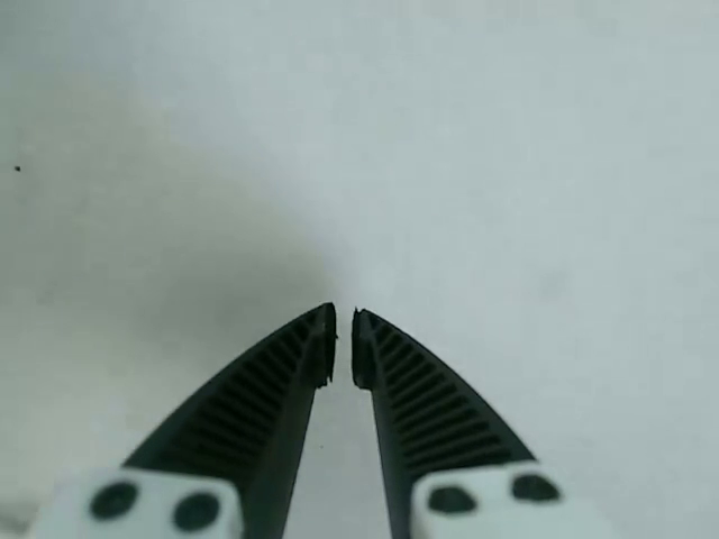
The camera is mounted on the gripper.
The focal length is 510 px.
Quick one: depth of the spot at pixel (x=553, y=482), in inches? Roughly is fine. About 3 in
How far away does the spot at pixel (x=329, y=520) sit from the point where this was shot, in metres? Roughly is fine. About 0.17 m
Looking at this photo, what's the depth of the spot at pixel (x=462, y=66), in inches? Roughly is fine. About 5 in
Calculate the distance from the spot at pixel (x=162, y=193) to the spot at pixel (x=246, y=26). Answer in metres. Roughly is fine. About 0.04 m
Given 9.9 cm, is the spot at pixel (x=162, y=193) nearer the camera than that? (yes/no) No
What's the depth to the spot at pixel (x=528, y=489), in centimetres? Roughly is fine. About 8 cm
